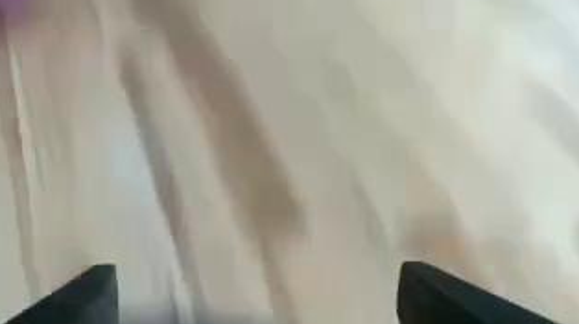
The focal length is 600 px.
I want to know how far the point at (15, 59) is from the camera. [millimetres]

About 501 millimetres from the camera.

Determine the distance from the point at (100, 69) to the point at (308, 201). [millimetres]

About 220 millimetres.

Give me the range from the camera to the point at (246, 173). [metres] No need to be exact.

It's 0.41 metres away.

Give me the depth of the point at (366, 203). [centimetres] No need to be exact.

39 centimetres or so.

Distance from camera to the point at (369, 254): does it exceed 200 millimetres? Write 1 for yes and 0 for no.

1

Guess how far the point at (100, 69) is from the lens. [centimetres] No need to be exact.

The camera is 49 centimetres from the point at (100, 69).

